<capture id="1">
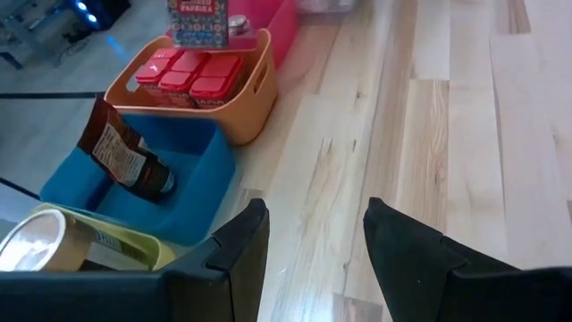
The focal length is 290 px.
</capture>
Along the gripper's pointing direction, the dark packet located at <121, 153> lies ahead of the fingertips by 19 centimeters.
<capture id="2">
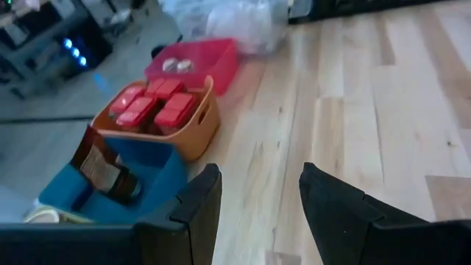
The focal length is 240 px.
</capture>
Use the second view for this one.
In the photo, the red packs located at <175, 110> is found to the left of the gripper.
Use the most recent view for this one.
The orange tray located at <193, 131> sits 27 centimeters from the gripper's fingertips.
